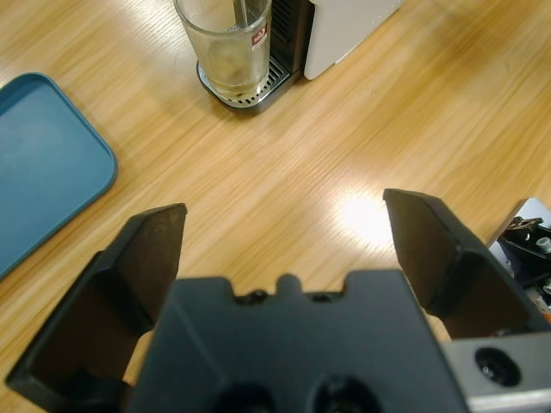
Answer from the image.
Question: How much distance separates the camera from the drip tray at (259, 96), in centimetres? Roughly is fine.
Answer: 27 centimetres

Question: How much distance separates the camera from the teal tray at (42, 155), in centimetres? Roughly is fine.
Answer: 27 centimetres

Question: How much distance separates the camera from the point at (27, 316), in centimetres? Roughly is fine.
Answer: 25 centimetres

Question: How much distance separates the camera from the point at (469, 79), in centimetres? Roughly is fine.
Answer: 31 centimetres

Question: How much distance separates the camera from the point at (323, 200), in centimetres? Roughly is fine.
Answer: 28 centimetres

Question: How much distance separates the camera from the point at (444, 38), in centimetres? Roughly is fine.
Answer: 32 centimetres

